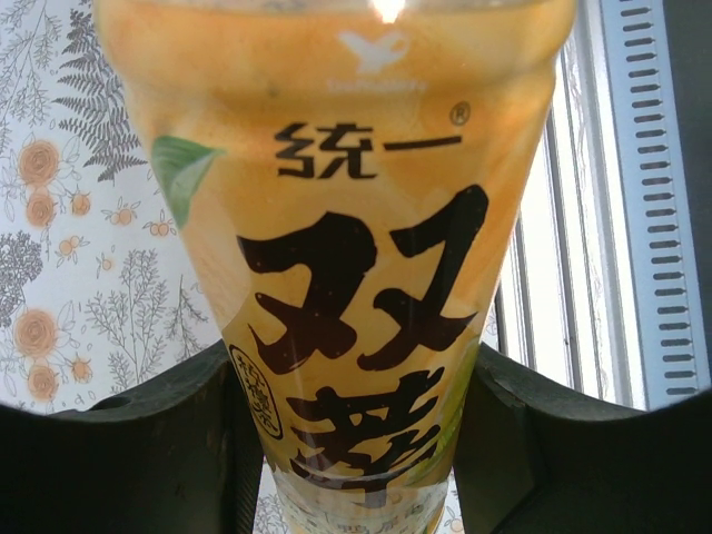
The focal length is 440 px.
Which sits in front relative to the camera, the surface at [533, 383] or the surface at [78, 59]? The surface at [533, 383] is closest.
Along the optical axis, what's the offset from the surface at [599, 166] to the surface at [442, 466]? Something like -0.203 m.
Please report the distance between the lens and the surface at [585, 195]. The camera is 0.307 m from the surface at [585, 195].
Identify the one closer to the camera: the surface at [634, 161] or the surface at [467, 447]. I'd say the surface at [467, 447].
